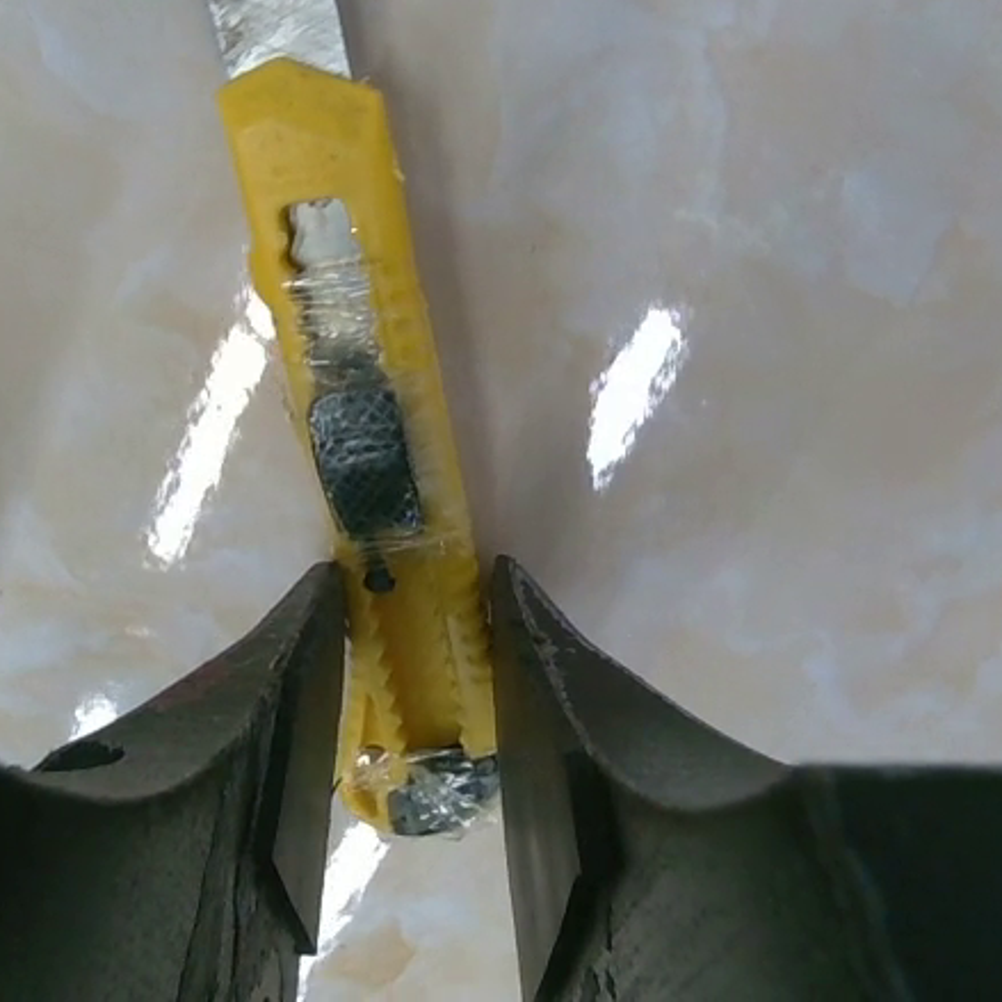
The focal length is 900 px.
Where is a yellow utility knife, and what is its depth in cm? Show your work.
Position in the image: (334, 272)
Edge pixels: (286, 373), (432, 348)
Size in the image = √((432 − 286)² + (373 − 348)²) = 148 px
True size ≈ 2.1 cm
Distance = focal length × true size / size in the image = 900 × 2.1 / 148 = 12.8 cm
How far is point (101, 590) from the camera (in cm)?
15.4
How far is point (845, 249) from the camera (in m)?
0.13
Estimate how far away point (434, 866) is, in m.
0.18
